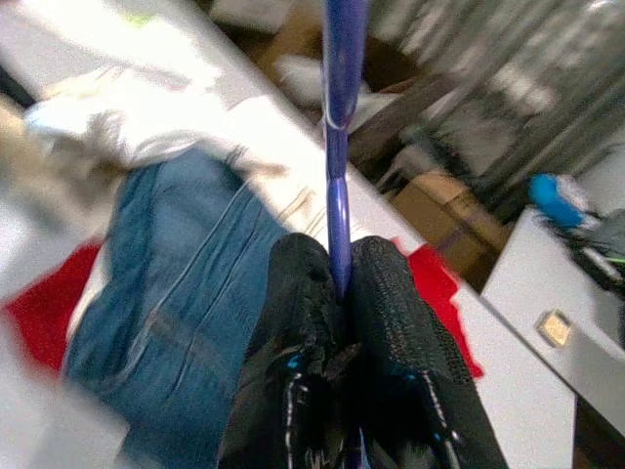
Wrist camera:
### Need depth of point [100, 18] from the camera. Round it.
0.70 m

### Need the farther of point [34, 256] and point [164, 15] from the camera.
point [164, 15]

### Estimate the distance that separates point [170, 169] and point [164, 15]. Round it.
0.70 m

### Between point [320, 254] and point [256, 235], how far is it? Round it.
0.29 m

### Which is nearer to the camera, would you say: point [320, 254] or point [170, 169]?
point [320, 254]

### In this picture, how far from the camera is point [256, 235]? Round it.
0.37 m

### Is distance camera to point [116, 50] smaller than 1 m?
yes

### Estimate the distance that separates point [100, 18] and point [116, 50]. Round it.
0.07 m

